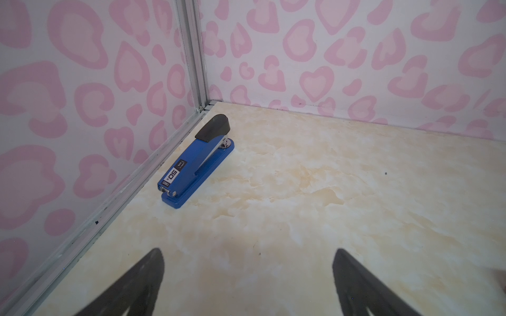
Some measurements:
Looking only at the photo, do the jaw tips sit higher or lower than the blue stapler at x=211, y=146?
Lower
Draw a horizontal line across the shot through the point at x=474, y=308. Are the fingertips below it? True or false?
False
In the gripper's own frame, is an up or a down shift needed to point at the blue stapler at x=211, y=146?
Down
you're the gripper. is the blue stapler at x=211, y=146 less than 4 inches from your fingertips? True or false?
False
